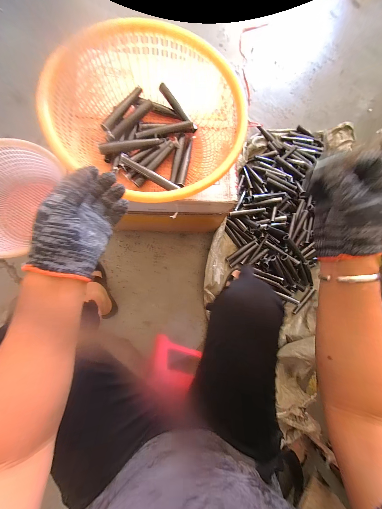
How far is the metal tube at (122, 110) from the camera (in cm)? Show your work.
Edges: (140, 87), (103, 130)
Real span ≈ 14.3 cm
Apparent span = √((140 − 103)² + (130 − 87)²) = 57 px
Focal length ≈ 170 px
Depth = focal length × real span ÷ apparent span = 170 × 14.3 ÷ 57 = 42.6 cm
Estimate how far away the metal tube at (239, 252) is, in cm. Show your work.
Edges: (227, 261), (256, 239)
Real span ≈ 15.9 cm
Apparent span = √((256 − 227)² + (261 − 239)²) = 36 px
Depth = focal length × real span ÷ apparent span = 170 × 15.9 ÷ 36 = 75.1 cm
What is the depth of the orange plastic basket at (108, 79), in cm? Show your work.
Edges: (35, 109), (247, 109)
Real span ≈ 49.7 cm
Apparent span = 247 − 35 = 212 px
Depth = focal length × real span ÷ apparent span = 170 × 49.7 ÷ 212 = 39.9 cm
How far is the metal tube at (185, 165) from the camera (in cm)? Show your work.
Edges: (191, 137), (179, 186)
Real span ≈ 13.4 cm
Apparent span = √((191 − 179)² + (186 − 137)²) = 50 px
Depth = focal length × real span ÷ apparent span = 170 × 13.4 ÷ 50 = 45.6 cm
